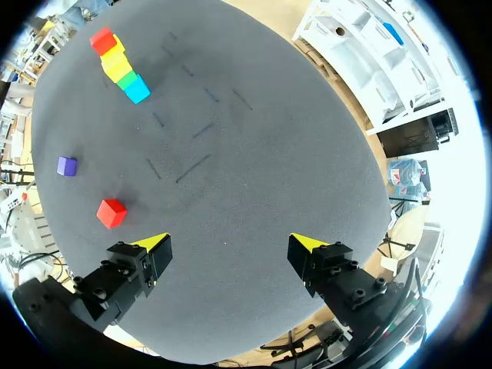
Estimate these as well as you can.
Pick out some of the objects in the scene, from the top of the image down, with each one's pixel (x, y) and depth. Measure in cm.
- green cube: [131, 77]; 15.3 cm
- blue cube: [137, 91]; 18.2 cm
- red cube: [111, 213]; 16.5 cm

